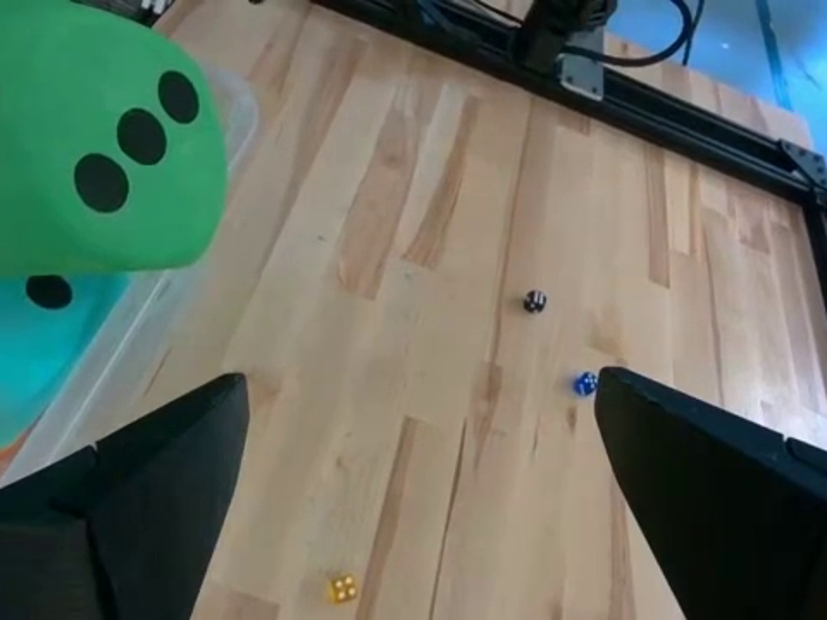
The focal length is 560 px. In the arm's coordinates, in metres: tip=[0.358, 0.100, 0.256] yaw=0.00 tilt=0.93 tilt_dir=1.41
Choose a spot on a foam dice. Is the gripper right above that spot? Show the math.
Foam dice: at (54, 138)
Going straight down, the gripper lands at: (305, 571)
Gap right in the picture ≈ -0.095 m
Gap up in the picture ≈ 0.072 m
Picture right, in the arm's axes = (cos(yaw), sin(yaw)) = (cos(0.00), sin(0.00)) = (1.000, 0.000)
Picture up, in the arm's axes = (-sin(yaw), cos(yaw)) = (0.000, 1.000)
Move = gap right × picture right + gap up × picture up = -0.095 × (1.000, 0.000) + 0.072 × (0.000, 1.000) = (-0.095, 0.072) m
Goal = tip + move = (0.358, 0.100) + (-0.095, 0.072) = (0.263, 0.172) m
Length of the move = √((-0.095)² + 0.072²) = 0.119 m
Lined up (within 0.02 m)? 0.119 ≥ 0.02, so no
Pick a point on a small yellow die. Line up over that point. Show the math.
Small yellow die: at (341, 586)
Going straight down, the gripper lands at: (305, 571)
Gap right in the picture ≈ 0.022 m
Gap up in the picture ≈ -0.008 m
Picture right, in the arm's axes = (cos(yaw), sin(yaw)) = (cos(0.00), sin(0.00)) = (1.000, 0.000)
Picture up, in the arm's axes = (-sin(yaw), cos(yaw)) = (0.000, 1.000)
Move = gap right × picture right + gap up × picture up = 0.022 × (1.000, 0.000) + (-0.008) × (0.000, 1.000) = (0.022, -0.008) m
Goal = tip + move = (0.358, 0.100) + (0.022, -0.008) = (0.380, 0.092) m
Length of the move = √(0.022² + (-0.008)²) = 0.023 m
Already lined up (within 0.02 m)? 0.023 ≥ 0.02, so no
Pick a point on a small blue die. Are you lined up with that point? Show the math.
Small blue die: at (579, 390)
Going straight down, the gripper lands at: (305, 571)
Gap right in the picture ≈ 0.205 m
Gap up in the picture ≈ 0.136 m
Picture right, in the arm's axes = (cos(yaw), sin(yaw)) = (cos(0.00), sin(0.00)) = (1.000, 0.000)
Picture up, in the arm's axes = (-sin(yaw), cos(yaw)) = (0.000, 1.000)
Move = gap right × picture right + gap up × picture up = 0.205 × (1.000, 0.000) + 0.136 × (0.000, 1.000) = (0.205, 0.136) m
Goal = tip + move = (0.358, 0.100) + (0.205, 0.136) = (0.563, 0.236) m
Length of the move = √(0.205² + 0.136²) = 0.246 m
Lined up (within 0.02 m)? 0.246 ≥ 0.02, so no
